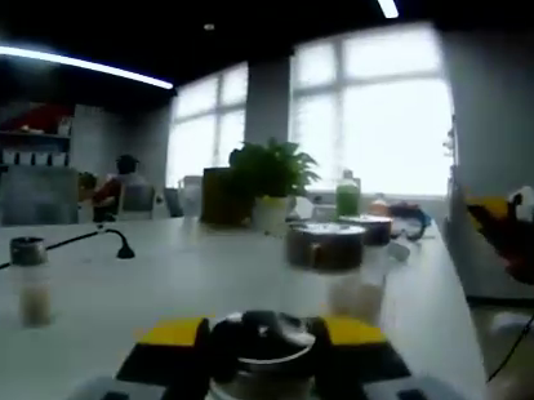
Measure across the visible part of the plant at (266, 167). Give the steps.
Real size ~ 31.7 cm
Edges: (231, 167), (310, 167)
Apparent size = 310 - 231 = 79 px
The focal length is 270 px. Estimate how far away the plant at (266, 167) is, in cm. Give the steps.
Distance from the camera = focal length * real size / apparent size = 270 * 31.7 / 79 = 108.3 cm
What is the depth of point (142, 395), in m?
0.049
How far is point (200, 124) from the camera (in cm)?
388.3
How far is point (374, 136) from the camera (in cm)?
239.6
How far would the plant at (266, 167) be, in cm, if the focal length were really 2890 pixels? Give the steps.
Distance from the camera = focal length * real size / apparent size = 2890 * 31.7 / 79 = 1159.7 cm
